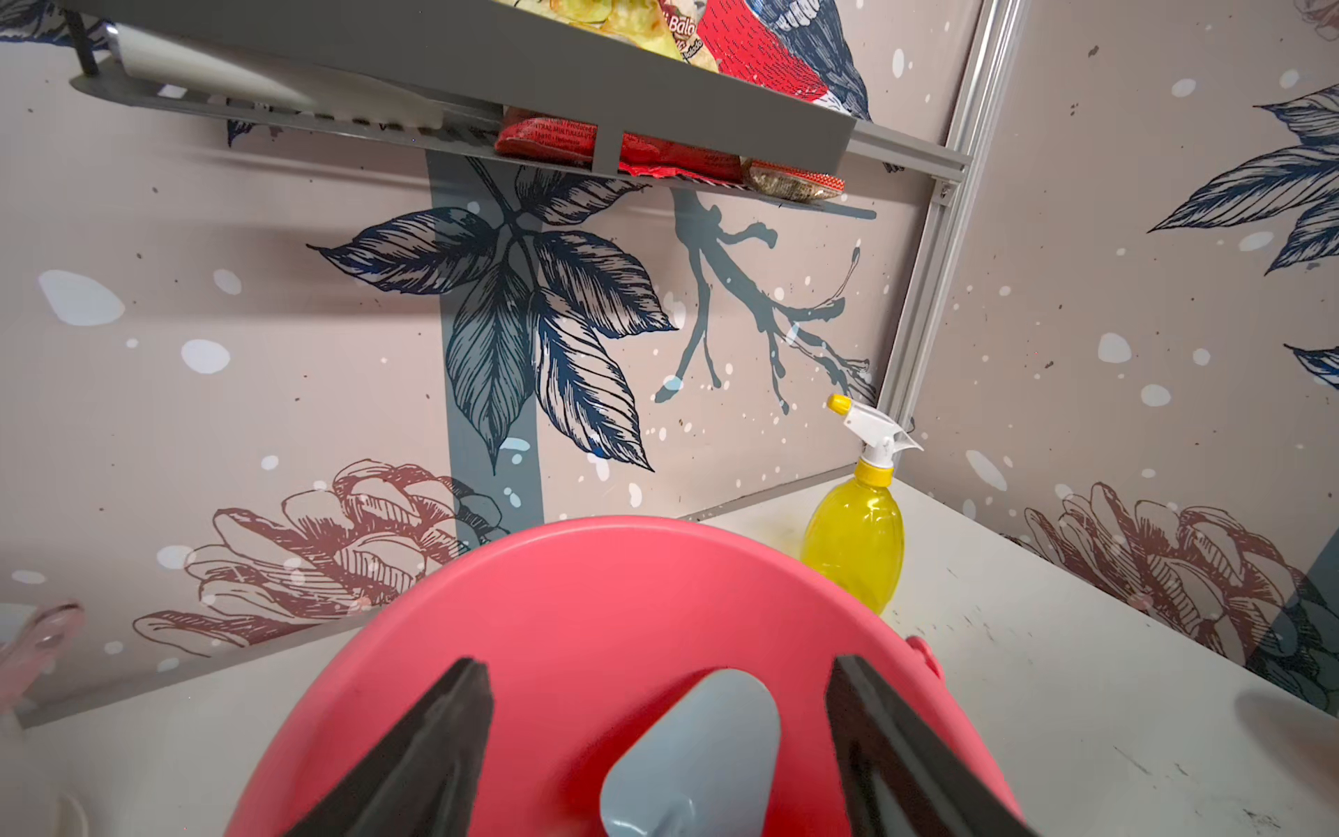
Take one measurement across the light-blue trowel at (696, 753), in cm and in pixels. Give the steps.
Real size: about 7.2 cm
Edges: (625, 753), (777, 753)
Size in pixels = 777 - 625 = 152 px
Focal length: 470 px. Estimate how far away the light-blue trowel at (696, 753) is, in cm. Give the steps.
Depth = focal length * real size / size in pixels = 470 * 7.2 / 152 = 22.3 cm
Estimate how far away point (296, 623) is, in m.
0.397
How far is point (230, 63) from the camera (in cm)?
17.3
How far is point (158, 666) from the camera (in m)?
0.354
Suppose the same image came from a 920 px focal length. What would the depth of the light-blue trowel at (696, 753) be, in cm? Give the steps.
Depth = focal length * real size / size in pixels = 920 * 7.2 / 152 = 43.6 cm
